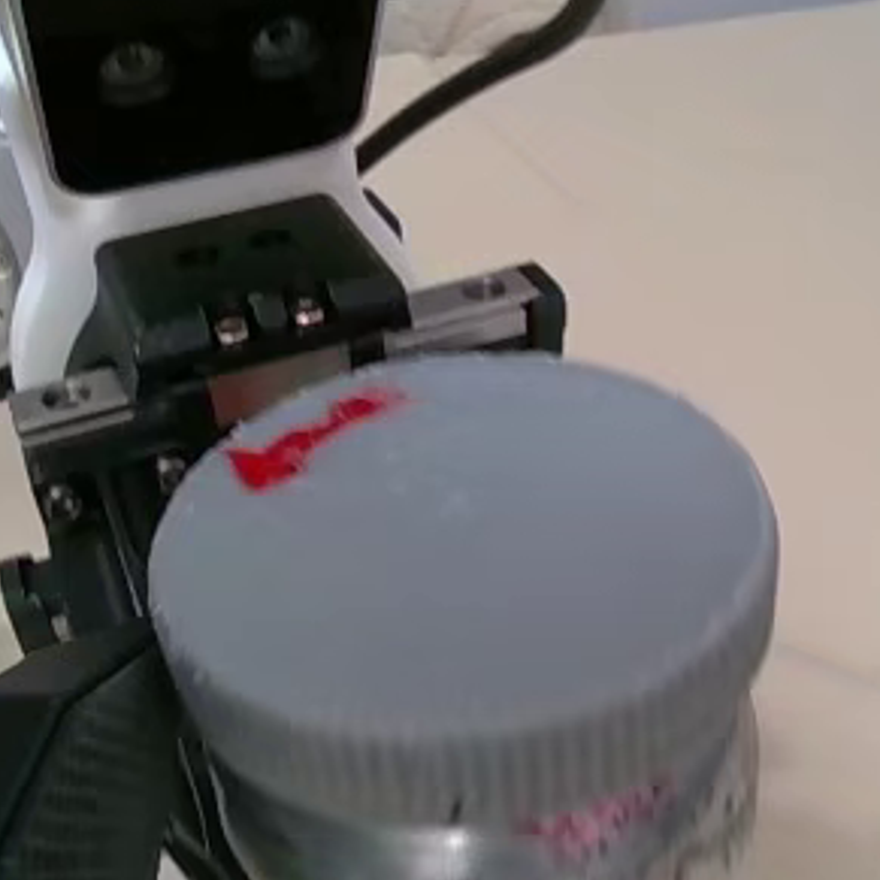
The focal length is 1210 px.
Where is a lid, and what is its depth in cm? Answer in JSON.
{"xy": [458, 576], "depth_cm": 8.9}
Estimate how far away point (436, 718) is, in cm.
7.8
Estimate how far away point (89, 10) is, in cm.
12.8
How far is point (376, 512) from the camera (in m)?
0.095
